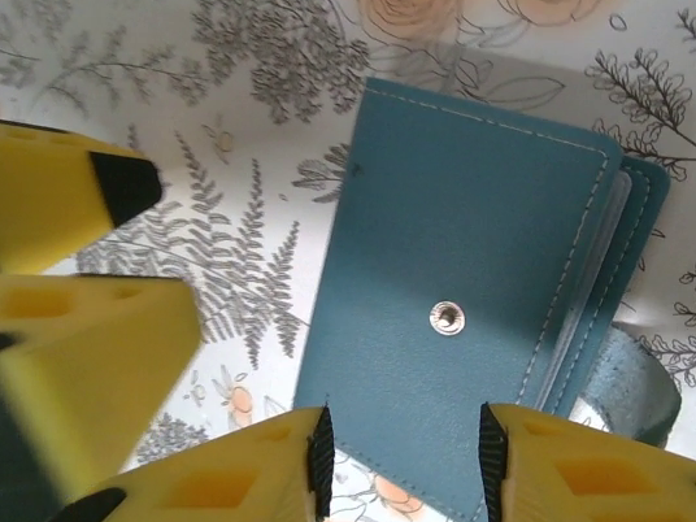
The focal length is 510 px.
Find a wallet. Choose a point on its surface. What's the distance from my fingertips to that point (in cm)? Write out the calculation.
Where the fingertips would meet: at (407, 427), depth ≈ 9.3 cm
Wallet: at (469, 300), depth ≈ 12.3 cm
Ahead = object depth - fingertip depth = 12.3 - 9.3 = 3.0 cm
Right of the fingertips ≈ 1.5 cm
Down from the fingertips ≈ -2.0 cm
Total distance = √(ahead² + right² + down²) = √(3.0² + 1.5² + (-2.0)²) = 3.9 cm
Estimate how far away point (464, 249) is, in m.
0.12
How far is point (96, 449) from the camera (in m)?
0.08
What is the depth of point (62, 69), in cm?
23.3
